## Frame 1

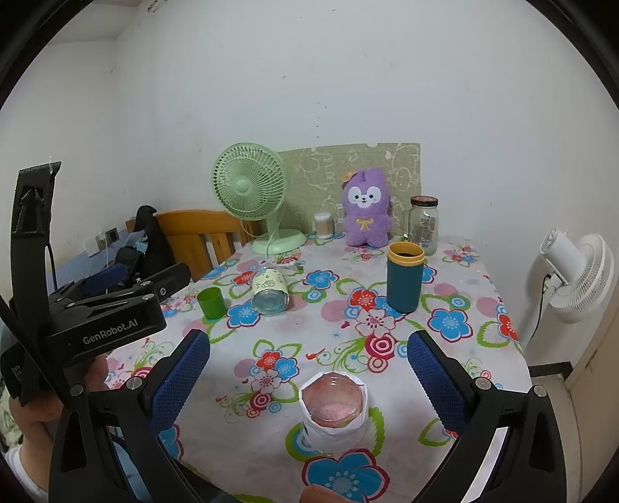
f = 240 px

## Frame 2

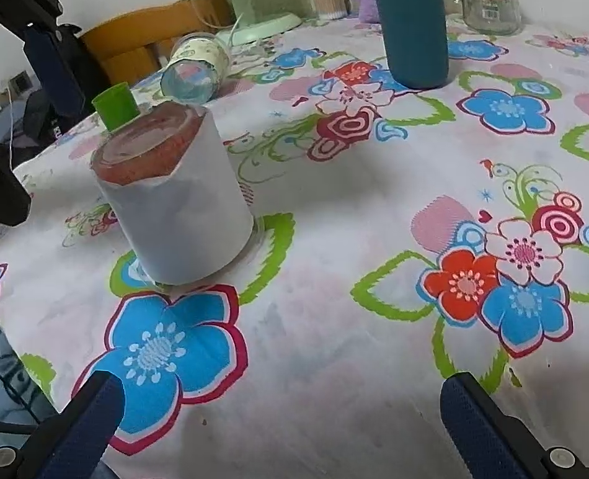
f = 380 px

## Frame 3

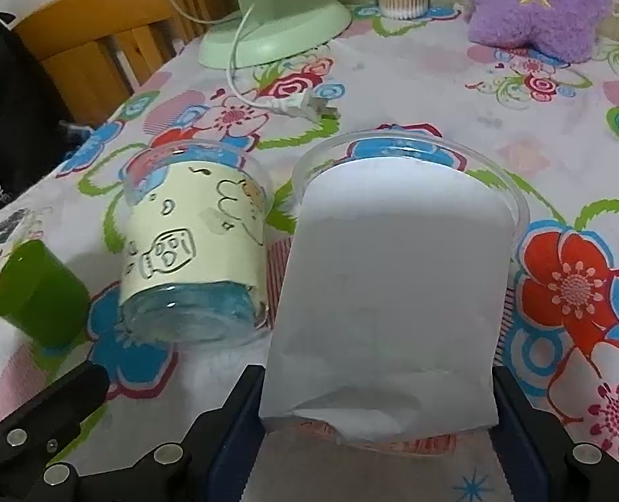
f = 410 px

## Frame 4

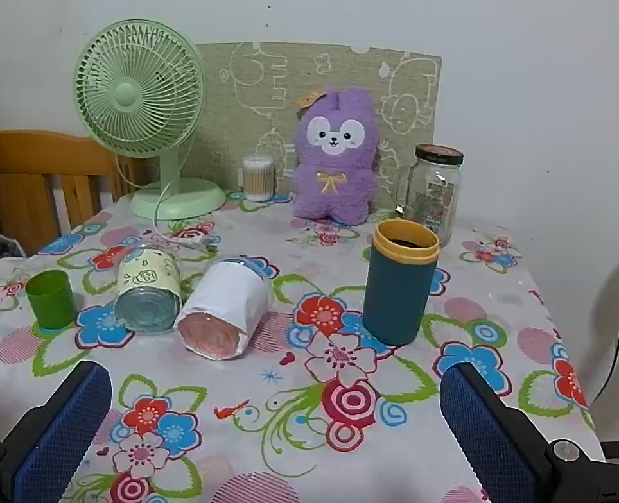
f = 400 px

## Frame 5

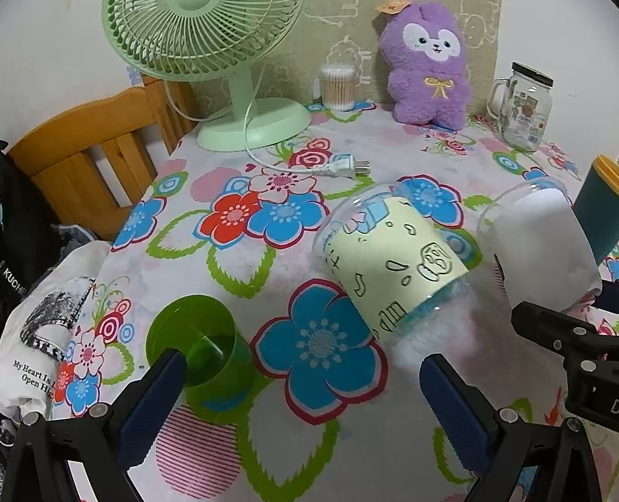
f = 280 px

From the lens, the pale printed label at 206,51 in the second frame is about 37.5 centimeters away.
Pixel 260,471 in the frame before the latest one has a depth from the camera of 24.3 centimeters.
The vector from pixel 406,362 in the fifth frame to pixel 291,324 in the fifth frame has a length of 7.8 centimeters.
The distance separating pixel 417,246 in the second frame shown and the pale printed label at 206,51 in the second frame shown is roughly 32.8 centimeters.
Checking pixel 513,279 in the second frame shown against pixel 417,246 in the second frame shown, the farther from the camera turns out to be pixel 417,246 in the second frame shown.
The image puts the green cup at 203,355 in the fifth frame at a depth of 16.4 centimeters.
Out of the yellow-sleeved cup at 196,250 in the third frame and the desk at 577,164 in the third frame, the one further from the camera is the desk.
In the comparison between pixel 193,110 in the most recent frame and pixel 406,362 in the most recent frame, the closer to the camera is pixel 406,362 in the most recent frame.
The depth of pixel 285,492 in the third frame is 14.0 centimeters.
